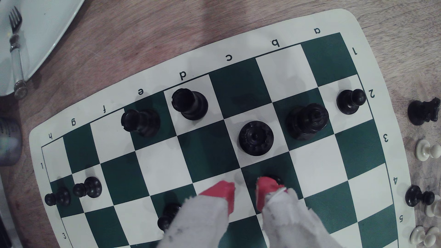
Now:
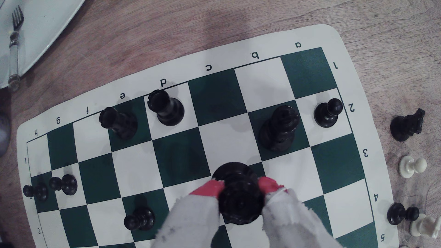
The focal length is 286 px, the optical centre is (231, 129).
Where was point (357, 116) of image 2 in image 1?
[377, 102]
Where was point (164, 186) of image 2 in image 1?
[193, 181]
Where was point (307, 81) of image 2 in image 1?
[328, 68]
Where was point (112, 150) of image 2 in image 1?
[136, 148]
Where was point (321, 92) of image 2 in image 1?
[342, 79]
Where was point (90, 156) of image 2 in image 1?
[112, 156]
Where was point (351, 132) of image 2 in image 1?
[371, 118]
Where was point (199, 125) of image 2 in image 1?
[224, 117]
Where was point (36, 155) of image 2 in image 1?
[54, 159]
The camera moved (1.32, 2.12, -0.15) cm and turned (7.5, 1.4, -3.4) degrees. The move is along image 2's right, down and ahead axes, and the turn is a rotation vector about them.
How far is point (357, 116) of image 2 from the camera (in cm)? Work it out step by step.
Same point in image 1: (377, 102)
Lens distortion: too large to triangulate
Depth by eye ~ 20.2 cm
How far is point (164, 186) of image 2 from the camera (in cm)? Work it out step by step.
Same point in image 1: (193, 181)
Lens distortion: small
With the camera's turn undone = (193, 181) rotated by (-7.5, -1.4, 3.4) degrees = (180, 218)
Disparity in y = 218 - 186 = 32 px
Pixels from centre = 218 - 129 = 89 px
Depth = (focal length * move down - pixels from centre * move ahead) / disparity = (286 * 2.12 - 89 * (-0.15)) / 32 = (606.32 - (-13.35)) / 32 = 619.67 / 32 = 19.4 cm
